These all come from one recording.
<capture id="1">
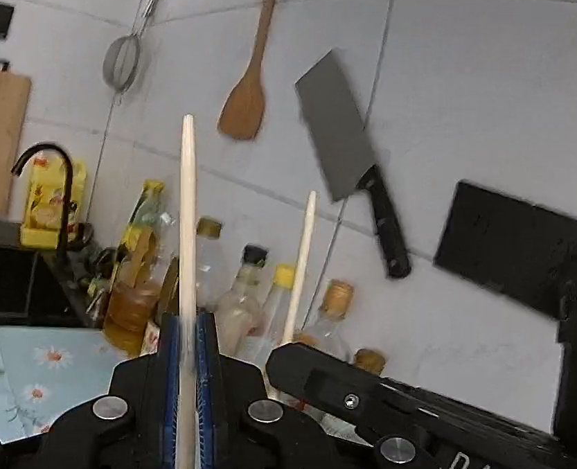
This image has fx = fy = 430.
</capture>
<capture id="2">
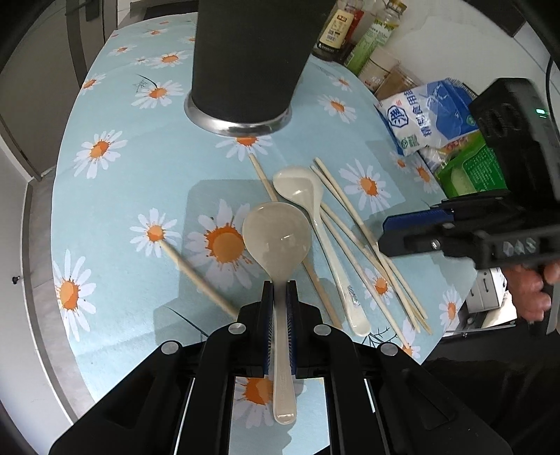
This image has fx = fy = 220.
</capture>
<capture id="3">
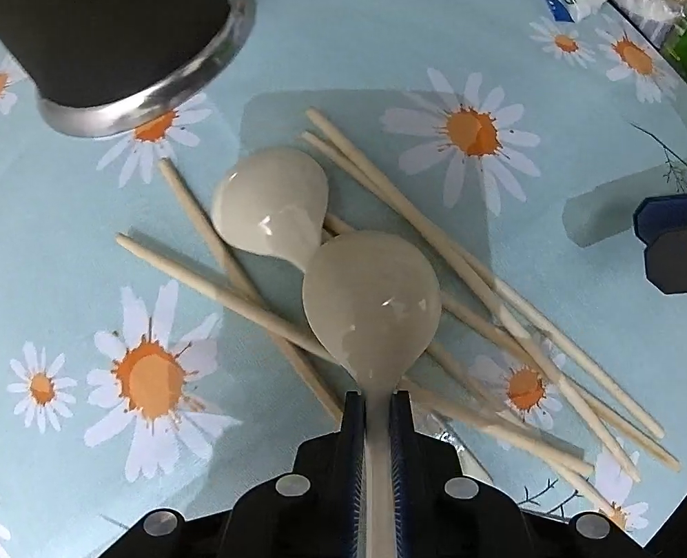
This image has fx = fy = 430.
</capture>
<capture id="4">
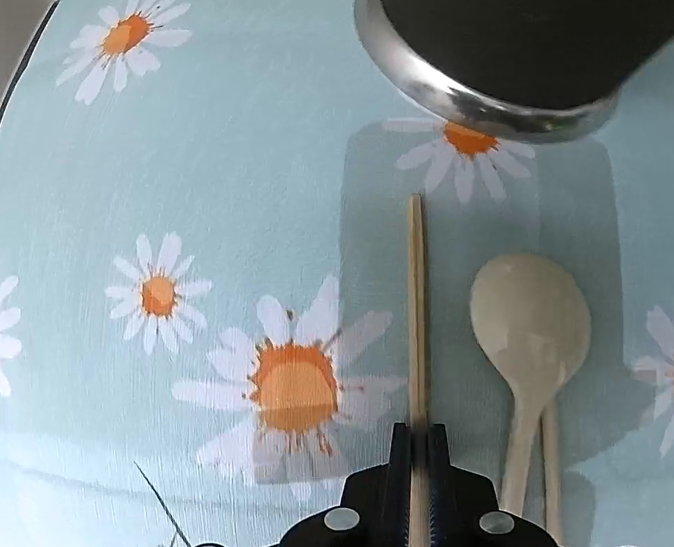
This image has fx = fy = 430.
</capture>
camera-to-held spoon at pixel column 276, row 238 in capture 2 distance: 12.6 centimeters
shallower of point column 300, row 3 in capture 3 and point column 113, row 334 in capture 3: point column 113, row 334 in capture 3
